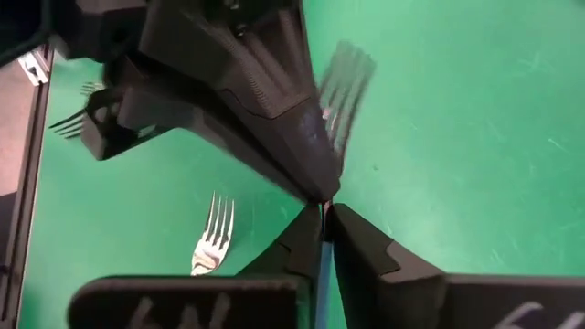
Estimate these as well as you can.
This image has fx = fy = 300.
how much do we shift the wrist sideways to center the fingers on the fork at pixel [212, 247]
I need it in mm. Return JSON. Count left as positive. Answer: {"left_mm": 78}
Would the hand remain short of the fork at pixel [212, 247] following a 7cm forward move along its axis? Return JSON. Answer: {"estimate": true}
